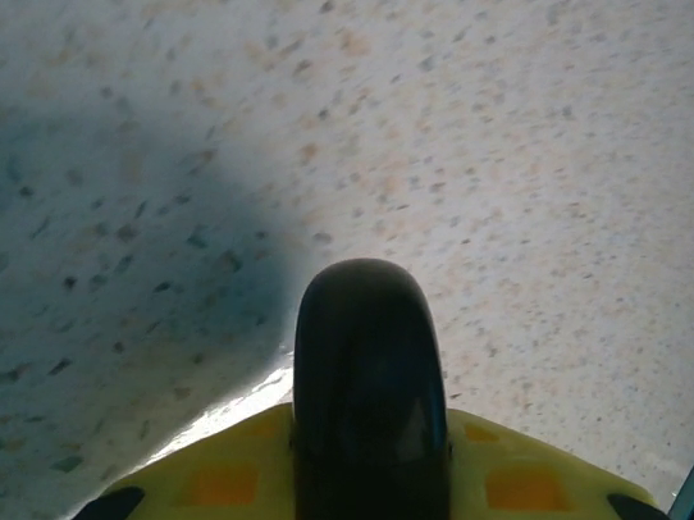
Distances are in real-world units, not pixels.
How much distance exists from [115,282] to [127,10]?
0.149ft

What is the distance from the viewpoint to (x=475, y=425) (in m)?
0.078

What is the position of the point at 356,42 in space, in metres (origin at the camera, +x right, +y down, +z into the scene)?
(0.002, -0.049, 0.111)

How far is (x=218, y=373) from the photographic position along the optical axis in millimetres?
103

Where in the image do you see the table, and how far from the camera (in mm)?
(533, 138), 160 mm

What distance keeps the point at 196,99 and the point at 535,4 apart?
0.115 m

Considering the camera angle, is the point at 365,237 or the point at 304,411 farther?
the point at 365,237

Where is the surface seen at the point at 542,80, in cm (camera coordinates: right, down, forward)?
(6.3, -5.8, 15.8)

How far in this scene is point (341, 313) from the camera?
66 millimetres

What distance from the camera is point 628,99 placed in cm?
19.8

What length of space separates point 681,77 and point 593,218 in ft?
0.331

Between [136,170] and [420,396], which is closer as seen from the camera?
[420,396]

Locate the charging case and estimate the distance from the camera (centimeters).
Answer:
(369, 409), 5.9 centimeters

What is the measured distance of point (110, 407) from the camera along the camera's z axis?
0.090 metres

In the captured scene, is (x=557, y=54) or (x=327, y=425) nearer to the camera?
(x=327, y=425)

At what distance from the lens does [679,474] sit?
1.082 feet

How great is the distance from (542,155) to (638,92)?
0.077 meters

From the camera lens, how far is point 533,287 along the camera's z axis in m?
0.173

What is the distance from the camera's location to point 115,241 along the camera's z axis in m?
0.087
